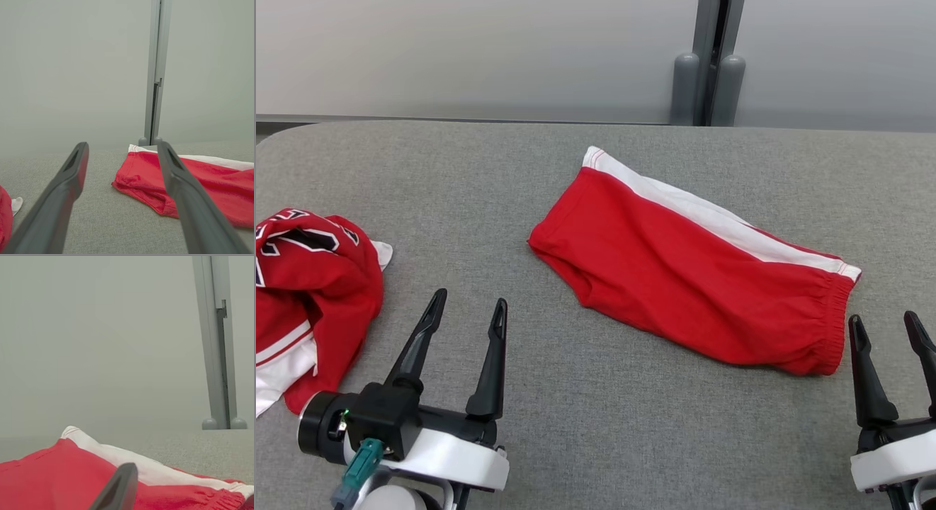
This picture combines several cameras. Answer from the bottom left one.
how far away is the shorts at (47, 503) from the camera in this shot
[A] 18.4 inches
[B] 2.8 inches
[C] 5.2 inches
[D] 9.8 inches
[D]
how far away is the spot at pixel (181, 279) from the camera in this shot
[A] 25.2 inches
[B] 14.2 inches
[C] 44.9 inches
[A]
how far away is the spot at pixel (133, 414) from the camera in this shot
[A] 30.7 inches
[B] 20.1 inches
[A]
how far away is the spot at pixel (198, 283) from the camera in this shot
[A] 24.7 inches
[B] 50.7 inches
[A]
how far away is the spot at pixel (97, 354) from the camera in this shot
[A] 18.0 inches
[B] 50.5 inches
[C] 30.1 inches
[C]
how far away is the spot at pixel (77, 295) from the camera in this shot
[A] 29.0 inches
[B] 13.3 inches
[A]
